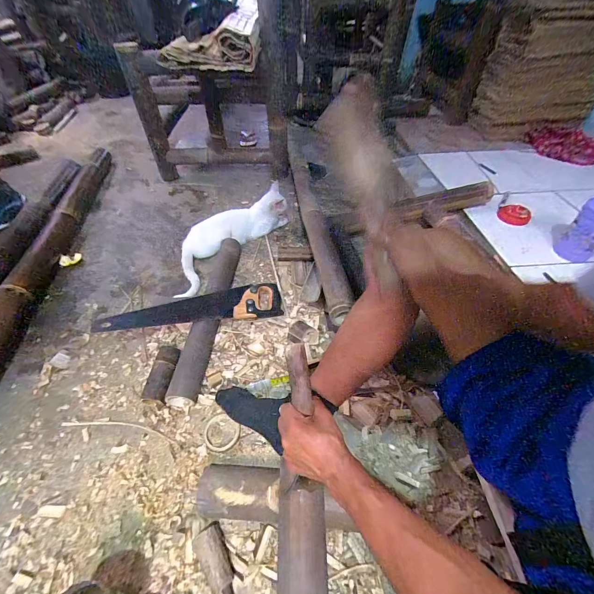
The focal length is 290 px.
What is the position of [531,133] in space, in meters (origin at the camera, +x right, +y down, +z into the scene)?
(0.969, -0.677, 1.211)

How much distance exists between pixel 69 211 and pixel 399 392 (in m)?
1.204

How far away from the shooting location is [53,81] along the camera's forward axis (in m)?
1.515

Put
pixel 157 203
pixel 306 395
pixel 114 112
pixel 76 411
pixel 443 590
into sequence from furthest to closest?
1. pixel 114 112
2. pixel 157 203
3. pixel 76 411
4. pixel 306 395
5. pixel 443 590

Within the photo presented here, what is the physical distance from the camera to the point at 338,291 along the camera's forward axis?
0.679 metres

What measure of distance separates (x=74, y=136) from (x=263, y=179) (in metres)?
0.958

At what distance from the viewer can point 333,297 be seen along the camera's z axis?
685 mm

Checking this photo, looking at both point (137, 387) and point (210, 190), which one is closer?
point (137, 387)

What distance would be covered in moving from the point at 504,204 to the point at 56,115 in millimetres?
2189

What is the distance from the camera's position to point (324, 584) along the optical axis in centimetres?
39.9

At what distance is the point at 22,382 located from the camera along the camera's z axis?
2.231ft

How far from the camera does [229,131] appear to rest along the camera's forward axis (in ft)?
4.162

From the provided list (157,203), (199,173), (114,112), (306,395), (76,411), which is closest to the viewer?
(306,395)

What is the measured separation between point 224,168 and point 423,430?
126.9 centimetres

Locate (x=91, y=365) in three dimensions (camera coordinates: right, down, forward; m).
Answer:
(-0.512, 0.170, 0.716)

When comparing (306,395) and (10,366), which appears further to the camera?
(10,366)

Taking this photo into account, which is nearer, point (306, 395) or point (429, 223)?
point (306, 395)

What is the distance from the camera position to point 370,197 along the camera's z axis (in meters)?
1.313

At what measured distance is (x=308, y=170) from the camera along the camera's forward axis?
1.183m

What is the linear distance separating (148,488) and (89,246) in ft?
2.663

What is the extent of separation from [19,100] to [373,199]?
72.87 inches

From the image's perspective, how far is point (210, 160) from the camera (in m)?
1.268

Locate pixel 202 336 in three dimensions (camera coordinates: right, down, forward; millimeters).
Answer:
(-245, 102, 747)
